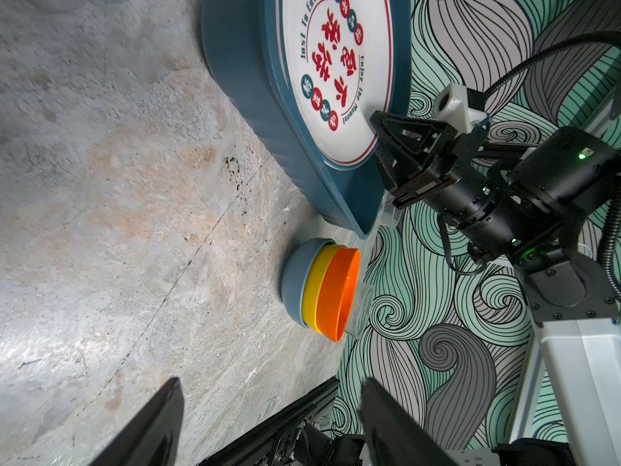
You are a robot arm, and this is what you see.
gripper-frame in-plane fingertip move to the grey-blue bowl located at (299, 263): Right: 3.7 cm, then down: 8.2 cm.
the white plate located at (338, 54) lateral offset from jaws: Right: 7.2 cm.
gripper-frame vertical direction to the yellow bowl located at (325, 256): Down.
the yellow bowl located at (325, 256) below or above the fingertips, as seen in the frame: Above.
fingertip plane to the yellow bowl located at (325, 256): 21.1 cm.
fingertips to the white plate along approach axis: 25.8 cm.
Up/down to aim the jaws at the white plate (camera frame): Up.
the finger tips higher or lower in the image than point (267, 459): Higher.
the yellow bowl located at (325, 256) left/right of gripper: Right.
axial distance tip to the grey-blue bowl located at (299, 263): 21.6 cm.
